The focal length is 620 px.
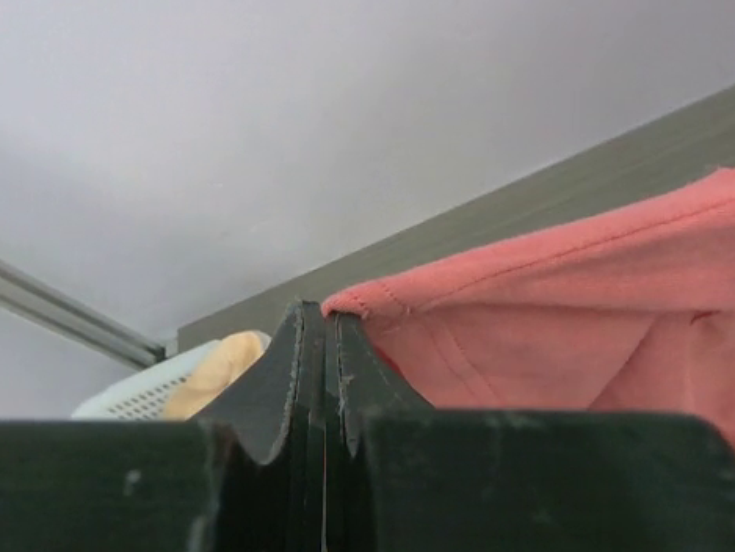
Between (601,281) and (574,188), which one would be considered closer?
(601,281)

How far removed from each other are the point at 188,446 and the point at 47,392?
0.680 metres

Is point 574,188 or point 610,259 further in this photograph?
point 574,188

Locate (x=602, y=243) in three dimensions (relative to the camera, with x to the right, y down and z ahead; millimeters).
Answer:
(59, -8, 157)

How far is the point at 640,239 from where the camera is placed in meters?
0.157

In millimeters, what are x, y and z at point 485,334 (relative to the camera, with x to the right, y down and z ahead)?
(32, 16, 171)

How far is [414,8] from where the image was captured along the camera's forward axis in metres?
0.444

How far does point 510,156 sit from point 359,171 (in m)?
0.148

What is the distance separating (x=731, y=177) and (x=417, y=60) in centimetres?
35.9

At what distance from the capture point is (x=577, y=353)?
0.570ft

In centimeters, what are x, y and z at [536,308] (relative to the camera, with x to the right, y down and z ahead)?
(4.5, 0.8, 16.8)

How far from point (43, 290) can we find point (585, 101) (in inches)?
22.41

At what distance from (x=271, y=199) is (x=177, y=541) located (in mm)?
573

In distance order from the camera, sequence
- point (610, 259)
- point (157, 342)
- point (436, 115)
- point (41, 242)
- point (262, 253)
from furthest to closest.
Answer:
1. point (157, 342)
2. point (262, 253)
3. point (41, 242)
4. point (436, 115)
5. point (610, 259)

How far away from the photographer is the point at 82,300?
66.7 centimetres

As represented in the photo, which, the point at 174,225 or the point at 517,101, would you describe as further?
the point at 174,225

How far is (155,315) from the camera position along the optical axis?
71.8 centimetres

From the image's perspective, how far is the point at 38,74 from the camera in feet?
1.413

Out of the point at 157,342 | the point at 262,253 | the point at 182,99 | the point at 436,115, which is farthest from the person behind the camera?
the point at 157,342

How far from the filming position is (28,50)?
41.4 centimetres

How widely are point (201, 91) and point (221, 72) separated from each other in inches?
0.97

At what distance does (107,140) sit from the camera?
19.36 inches

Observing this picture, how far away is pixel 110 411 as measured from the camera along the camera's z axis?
61.7 centimetres
